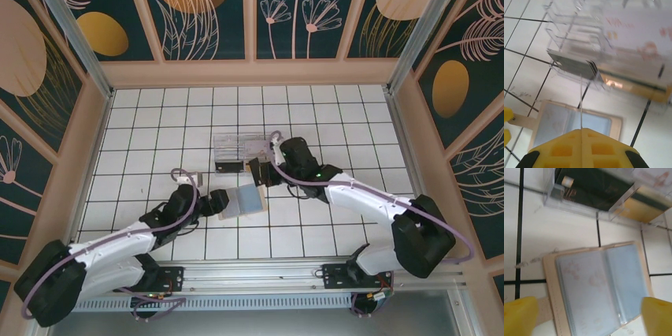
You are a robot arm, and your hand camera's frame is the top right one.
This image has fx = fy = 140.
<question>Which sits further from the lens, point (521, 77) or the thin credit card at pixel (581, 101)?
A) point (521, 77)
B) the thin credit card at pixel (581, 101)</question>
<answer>A</answer>
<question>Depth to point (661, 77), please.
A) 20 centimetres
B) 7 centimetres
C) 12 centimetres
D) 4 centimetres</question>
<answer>A</answer>
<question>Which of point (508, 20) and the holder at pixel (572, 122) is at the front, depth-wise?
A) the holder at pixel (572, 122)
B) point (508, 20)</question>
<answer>A</answer>
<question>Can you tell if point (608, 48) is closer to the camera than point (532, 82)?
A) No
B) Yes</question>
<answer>B</answer>
